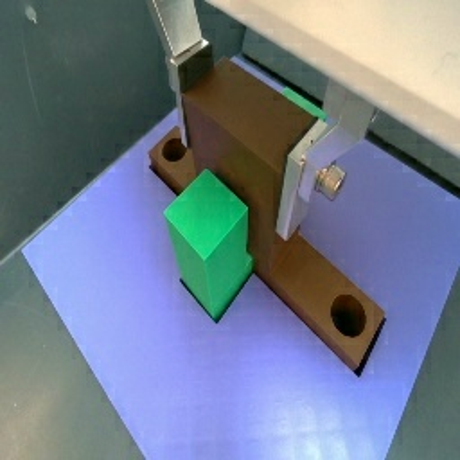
(1) narrower than 3 centimeters, the green block at (x=207, y=223)? Write 1 for yes and 0 for no.
Solution: 0
(2) i need the depth for the green block at (x=207, y=223)
Solution: Roughly 13 centimeters.
